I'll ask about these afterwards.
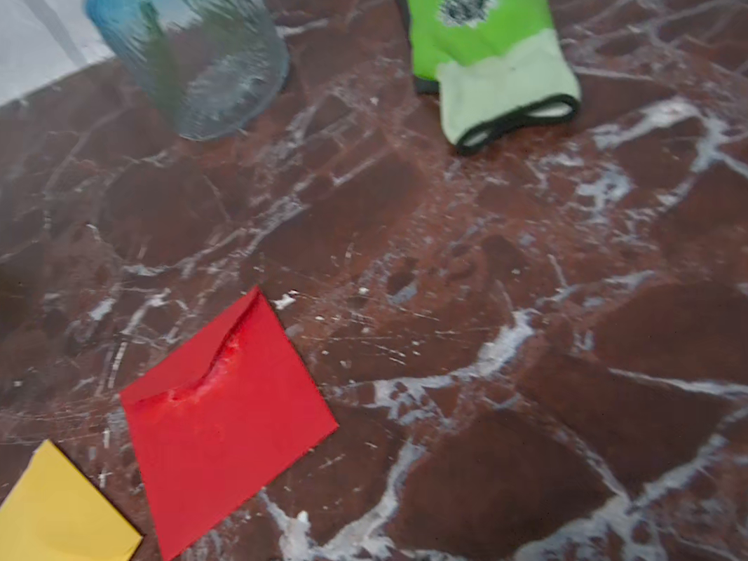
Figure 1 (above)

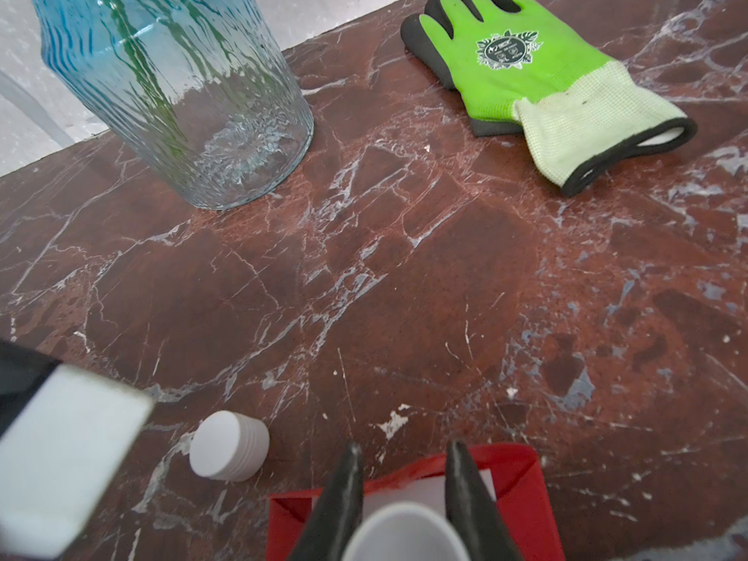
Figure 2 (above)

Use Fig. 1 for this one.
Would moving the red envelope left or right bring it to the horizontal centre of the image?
Right.
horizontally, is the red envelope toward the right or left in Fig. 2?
Right.
